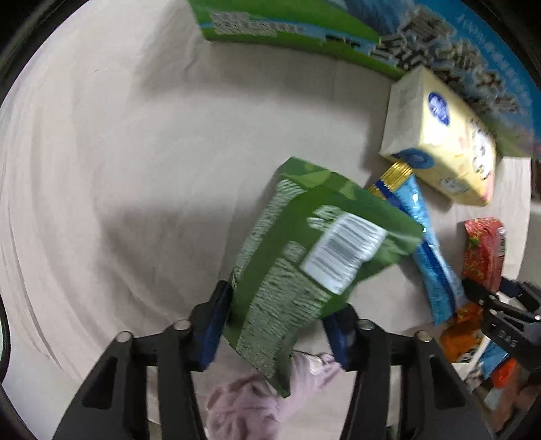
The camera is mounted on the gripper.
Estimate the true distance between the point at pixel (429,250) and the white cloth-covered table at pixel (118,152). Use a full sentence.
The distance separating the point at pixel (429,250) and the white cloth-covered table at pixel (118,152) is roughly 199 millimeters.
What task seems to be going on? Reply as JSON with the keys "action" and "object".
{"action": "picking up or placing", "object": "green wrapped item"}
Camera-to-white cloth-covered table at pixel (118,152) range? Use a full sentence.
The camera depth at the white cloth-covered table at pixel (118,152) is 91 millimeters.
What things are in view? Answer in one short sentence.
A black gripper, a green wrapped item, a yellow box, a blue packet, some red and orange packets, a pink object and part of a larger blue and green package are on a white surface.
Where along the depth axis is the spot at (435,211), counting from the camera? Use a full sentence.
The distance from the camera to the spot at (435,211) is 109 millimeters.
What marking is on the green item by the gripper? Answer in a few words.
A pale rectangular patch
